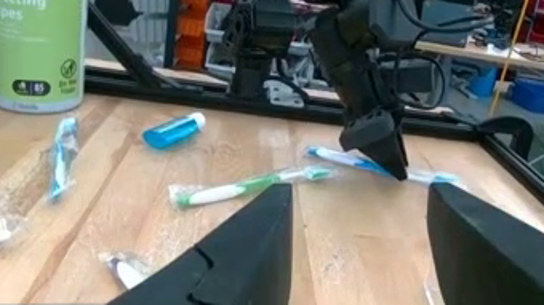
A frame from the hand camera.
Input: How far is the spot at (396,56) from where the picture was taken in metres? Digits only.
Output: 0.548
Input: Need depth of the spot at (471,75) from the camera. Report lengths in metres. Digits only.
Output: 3.909
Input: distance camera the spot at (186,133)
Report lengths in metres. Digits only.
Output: 0.627
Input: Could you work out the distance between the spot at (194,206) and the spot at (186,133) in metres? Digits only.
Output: 0.155
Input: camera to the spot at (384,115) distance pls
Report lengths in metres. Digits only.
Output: 0.523
